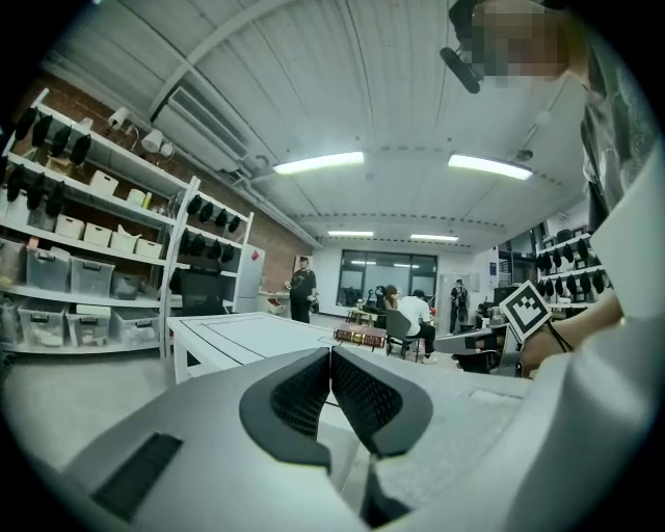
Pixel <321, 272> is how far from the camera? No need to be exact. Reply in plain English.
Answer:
Roughly 5.7 m.
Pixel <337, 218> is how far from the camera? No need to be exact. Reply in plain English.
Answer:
Roughly 4.0 m.
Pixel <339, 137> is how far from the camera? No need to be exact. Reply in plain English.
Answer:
Roughly 1.7 m.
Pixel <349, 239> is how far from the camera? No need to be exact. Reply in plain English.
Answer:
Roughly 5.6 m.
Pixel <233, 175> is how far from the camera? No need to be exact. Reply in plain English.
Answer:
Roughly 2.2 m.
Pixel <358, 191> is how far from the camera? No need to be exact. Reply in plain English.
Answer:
Roughly 2.9 m.
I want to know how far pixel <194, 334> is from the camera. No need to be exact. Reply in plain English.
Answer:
Somewhere near 0.4 m.
